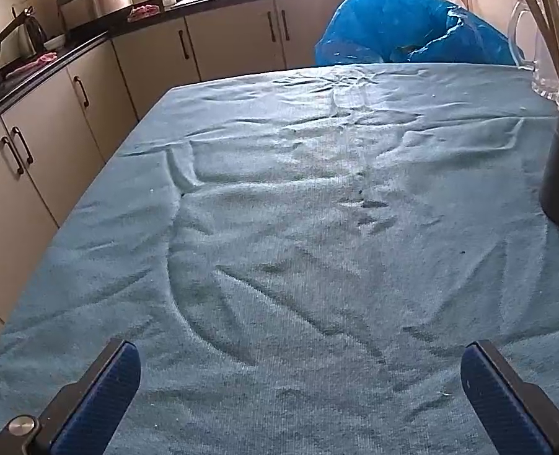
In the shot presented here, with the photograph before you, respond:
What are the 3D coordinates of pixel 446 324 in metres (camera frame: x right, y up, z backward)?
(0.102, -0.059, -0.212)

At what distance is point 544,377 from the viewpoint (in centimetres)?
16.8

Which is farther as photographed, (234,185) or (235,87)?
(235,87)

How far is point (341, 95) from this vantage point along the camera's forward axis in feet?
1.597

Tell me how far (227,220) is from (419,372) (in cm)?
19.8

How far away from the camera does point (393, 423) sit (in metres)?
0.173

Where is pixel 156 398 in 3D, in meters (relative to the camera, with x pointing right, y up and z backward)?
(-0.075, -0.102, -0.204)

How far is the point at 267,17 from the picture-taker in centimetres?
133.4

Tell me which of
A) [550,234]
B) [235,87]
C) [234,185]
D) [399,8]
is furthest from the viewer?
[399,8]

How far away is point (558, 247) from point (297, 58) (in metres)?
1.400

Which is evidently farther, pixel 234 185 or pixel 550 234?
pixel 234 185

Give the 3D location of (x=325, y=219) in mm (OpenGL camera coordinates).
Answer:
(37, 6, -304)

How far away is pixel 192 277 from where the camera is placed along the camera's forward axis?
0.910 feet

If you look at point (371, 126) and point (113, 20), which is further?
point (113, 20)

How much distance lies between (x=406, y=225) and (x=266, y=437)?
0.187 m

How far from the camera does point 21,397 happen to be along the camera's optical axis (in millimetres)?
208

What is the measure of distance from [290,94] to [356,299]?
36.0 cm

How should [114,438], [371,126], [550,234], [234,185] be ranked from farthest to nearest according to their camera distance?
[371,126] > [234,185] > [550,234] > [114,438]

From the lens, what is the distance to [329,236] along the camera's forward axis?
28.8cm

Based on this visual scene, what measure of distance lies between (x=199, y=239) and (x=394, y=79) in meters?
0.380

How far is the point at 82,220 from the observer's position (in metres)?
0.360

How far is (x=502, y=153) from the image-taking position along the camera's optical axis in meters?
0.338

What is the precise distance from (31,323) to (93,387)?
24.2 cm
